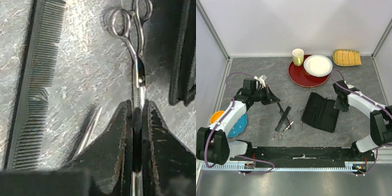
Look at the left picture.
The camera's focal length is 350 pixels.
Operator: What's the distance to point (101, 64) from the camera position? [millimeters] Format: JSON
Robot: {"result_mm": 312}
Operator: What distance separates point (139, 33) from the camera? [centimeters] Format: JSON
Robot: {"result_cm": 32.9}
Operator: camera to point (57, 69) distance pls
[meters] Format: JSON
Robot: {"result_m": 0.283}
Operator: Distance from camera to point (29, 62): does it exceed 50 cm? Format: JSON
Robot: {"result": false}
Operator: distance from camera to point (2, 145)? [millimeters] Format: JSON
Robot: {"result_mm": 271}
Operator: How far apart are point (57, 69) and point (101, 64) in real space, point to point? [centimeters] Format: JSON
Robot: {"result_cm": 4.6}
